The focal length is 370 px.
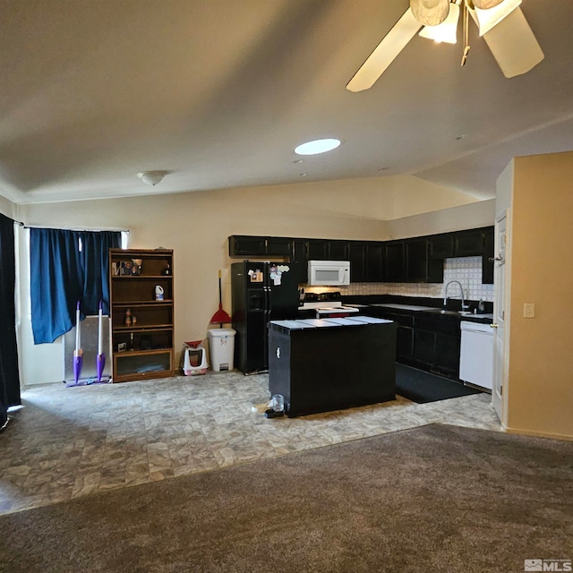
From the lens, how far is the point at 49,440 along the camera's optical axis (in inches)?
120

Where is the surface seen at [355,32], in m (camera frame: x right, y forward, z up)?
(0.32, 1.69, 1.17)

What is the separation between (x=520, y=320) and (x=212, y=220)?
4188mm

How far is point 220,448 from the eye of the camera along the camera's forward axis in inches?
116

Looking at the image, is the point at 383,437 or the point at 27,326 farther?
the point at 27,326

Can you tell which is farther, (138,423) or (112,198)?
(112,198)

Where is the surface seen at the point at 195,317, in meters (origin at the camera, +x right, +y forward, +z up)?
(-1.37, 5.53, -0.46)

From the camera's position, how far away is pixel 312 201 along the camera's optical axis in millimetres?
6242

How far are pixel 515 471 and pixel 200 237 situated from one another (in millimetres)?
4623

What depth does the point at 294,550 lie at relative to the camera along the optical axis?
1857mm

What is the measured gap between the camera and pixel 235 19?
1.35m

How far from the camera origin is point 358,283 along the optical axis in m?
6.73

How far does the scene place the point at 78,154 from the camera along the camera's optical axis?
2555 millimetres

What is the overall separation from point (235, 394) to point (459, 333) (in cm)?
299

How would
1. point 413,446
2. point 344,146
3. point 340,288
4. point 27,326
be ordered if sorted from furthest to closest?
point 340,288, point 27,326, point 344,146, point 413,446

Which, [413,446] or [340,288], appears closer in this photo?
[413,446]

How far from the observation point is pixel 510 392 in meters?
3.24

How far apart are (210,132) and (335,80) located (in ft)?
2.93

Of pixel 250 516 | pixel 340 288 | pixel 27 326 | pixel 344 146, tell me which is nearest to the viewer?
pixel 250 516

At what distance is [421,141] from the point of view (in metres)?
3.67

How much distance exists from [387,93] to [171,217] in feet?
12.4

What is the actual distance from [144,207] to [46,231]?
125cm

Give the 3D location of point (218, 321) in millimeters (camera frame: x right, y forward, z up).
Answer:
(-1028, 5590, -538)
